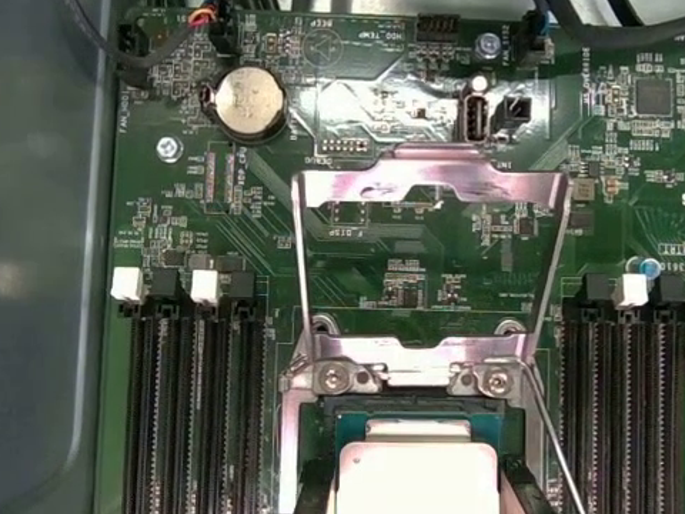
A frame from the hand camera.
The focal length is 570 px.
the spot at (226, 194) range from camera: 17.0 centimeters.
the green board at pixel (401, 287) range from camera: 16.6 centimeters.
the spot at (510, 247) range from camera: 16.6 centimeters.
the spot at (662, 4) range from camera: 18.1 centimeters.
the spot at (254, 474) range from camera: 16.3 centimeters.
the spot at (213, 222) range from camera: 16.9 centimeters.
